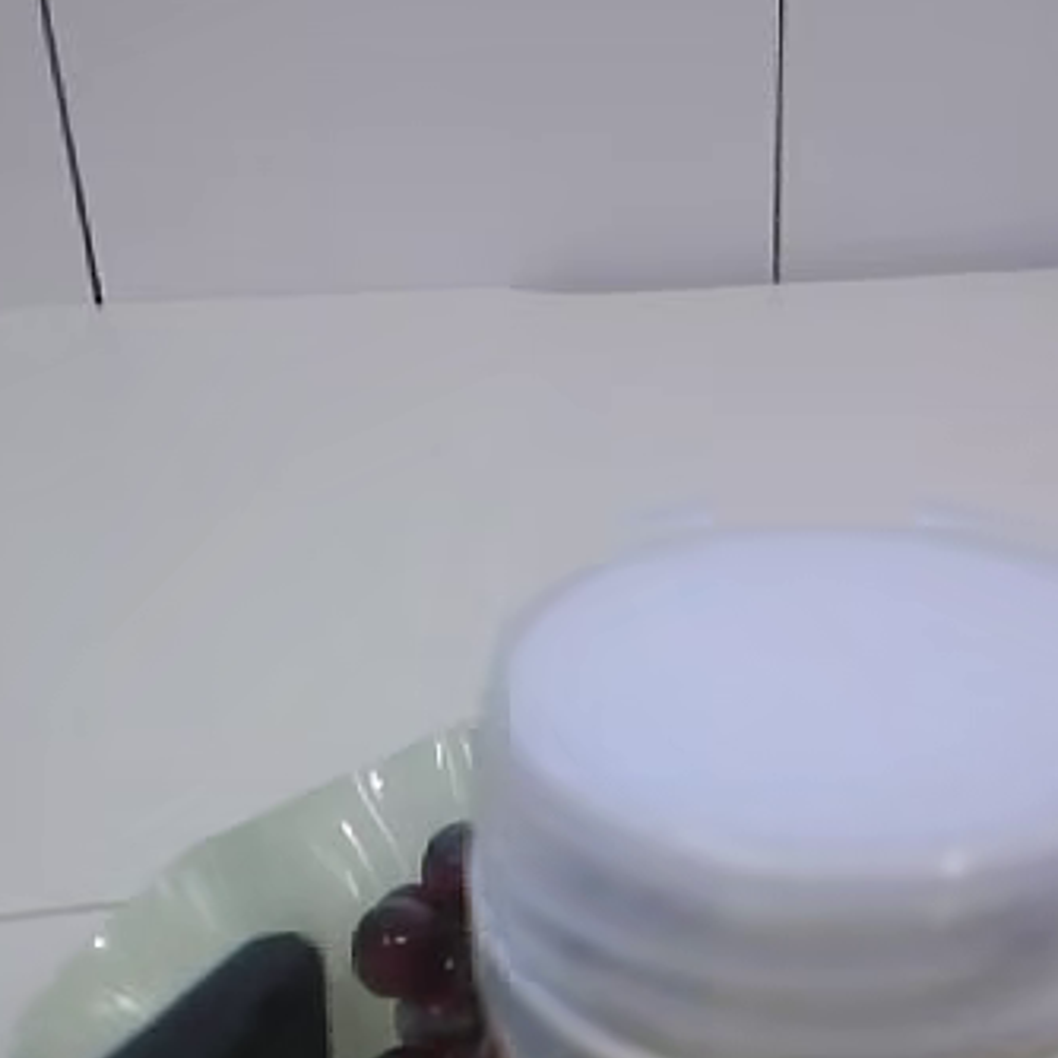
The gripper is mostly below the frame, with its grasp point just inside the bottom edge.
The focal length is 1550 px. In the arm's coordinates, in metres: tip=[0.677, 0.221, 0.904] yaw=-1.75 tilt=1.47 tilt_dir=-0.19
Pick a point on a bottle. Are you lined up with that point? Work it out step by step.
Bottle: pixel (844, 860)
Spot straight below the gripper: (743, 1035)
Offset right in the image: about 0.002 m
Offset up in the image: about -0.035 m, ignoring height (the point only appears above the landing spot because of the viewpoint)
Image right, in the arm's axes = (cos(yaw), sin(yaw)) = (cos(-1.75), sin(-1.75)) = (-0.178, -0.984)
Image up, in the arm's axes = (-sin(yaw), cos(yaw)) = (0.984, -0.178)
Move = offset right * image right + offset up * image up = 0.002 * (-0.178, -0.984) + (-0.035) * (0.984, -0.178) = (-0.035, 0.004) m
Target = tip + move = (0.677, 0.221) + (-0.035, 0.004) = (0.642, 0.225) m
Length of the move = sqrt((-0.035)^2 + 0.004^2) = 0.035 m
Lined up (within 0.02 m)? 0.035 >= 0.02, so no
